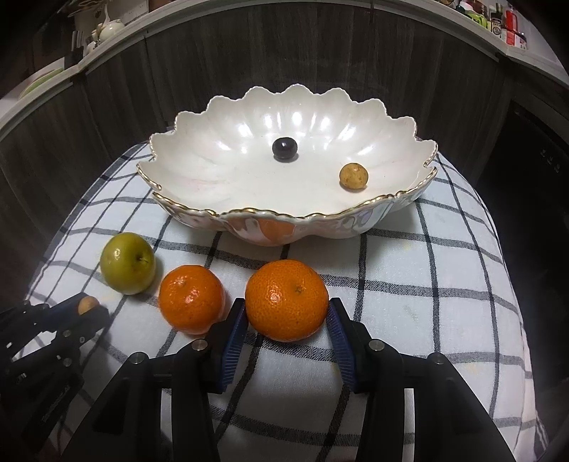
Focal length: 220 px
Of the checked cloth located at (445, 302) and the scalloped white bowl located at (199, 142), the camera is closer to the checked cloth.
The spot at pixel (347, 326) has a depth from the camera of 8.7 centimeters.
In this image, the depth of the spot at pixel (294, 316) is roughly 10.3 centimeters.
